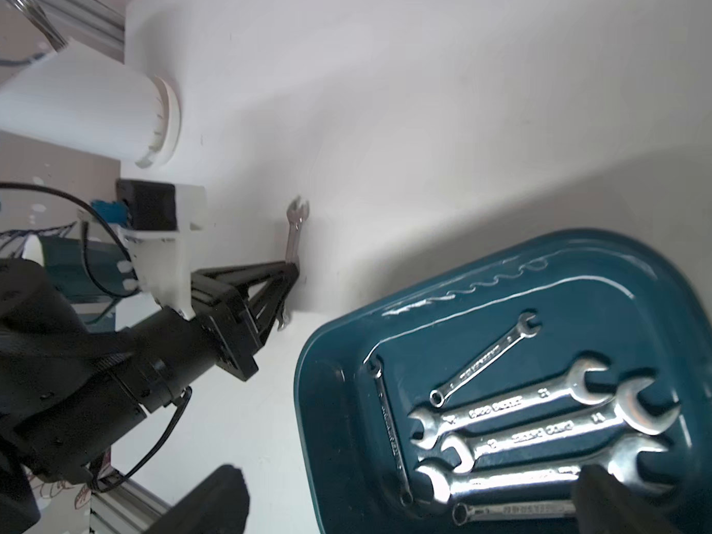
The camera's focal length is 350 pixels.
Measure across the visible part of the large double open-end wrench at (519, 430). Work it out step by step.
Real size: about 13.3 cm
Opposite edges: (441, 447), (642, 406)
Size in the image = sqrt((642 - 441)^2 + (447 - 406)^2) = 205 px
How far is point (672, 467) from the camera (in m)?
0.192
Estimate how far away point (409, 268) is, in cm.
28.2
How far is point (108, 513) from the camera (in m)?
0.519
